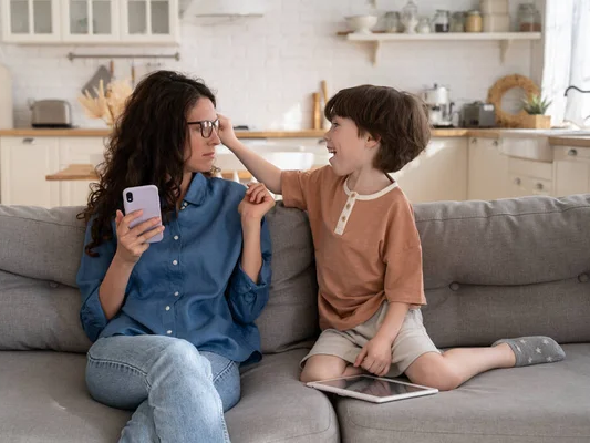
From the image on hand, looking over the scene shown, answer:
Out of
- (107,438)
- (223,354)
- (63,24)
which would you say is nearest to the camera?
(107,438)

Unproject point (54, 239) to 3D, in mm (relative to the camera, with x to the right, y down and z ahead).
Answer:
(-600, 46, 2205)

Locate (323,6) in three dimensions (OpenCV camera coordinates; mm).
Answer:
(223, -1669, 6818)

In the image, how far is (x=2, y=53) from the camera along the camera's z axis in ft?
22.3

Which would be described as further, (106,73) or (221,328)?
(106,73)

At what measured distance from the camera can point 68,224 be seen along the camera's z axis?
2.22m

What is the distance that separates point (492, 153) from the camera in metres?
5.89

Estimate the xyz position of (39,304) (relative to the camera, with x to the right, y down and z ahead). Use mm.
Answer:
(-632, 204, 2184)

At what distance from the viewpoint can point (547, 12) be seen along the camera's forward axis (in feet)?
21.2

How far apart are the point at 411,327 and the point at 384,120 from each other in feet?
1.65

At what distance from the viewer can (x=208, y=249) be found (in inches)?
81.7

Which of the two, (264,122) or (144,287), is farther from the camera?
(264,122)

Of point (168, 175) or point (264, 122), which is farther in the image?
point (264, 122)

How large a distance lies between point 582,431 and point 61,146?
17.3ft

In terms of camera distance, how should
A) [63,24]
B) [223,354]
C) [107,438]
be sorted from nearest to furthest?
[107,438]
[223,354]
[63,24]

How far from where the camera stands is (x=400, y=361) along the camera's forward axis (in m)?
2.05

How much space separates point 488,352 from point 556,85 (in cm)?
451

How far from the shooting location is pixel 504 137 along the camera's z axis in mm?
5608

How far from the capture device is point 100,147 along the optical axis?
6422mm

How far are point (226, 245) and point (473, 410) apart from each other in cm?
70

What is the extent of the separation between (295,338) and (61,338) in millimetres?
577

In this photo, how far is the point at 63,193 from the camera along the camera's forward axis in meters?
6.38

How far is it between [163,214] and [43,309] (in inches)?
15.7
